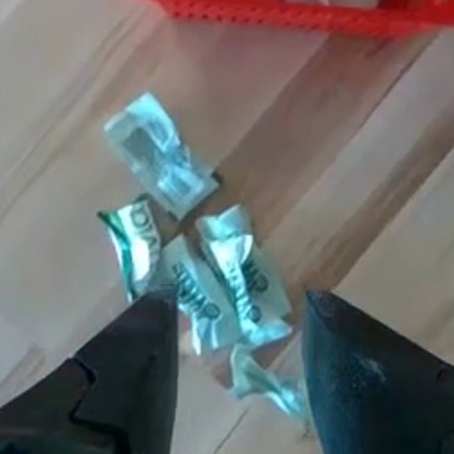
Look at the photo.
Width of the packet at (176,178) please. A rough figure will do. Reply in plain English. -> To fit around the packet at (176,178), the fingers should spread 1 in.
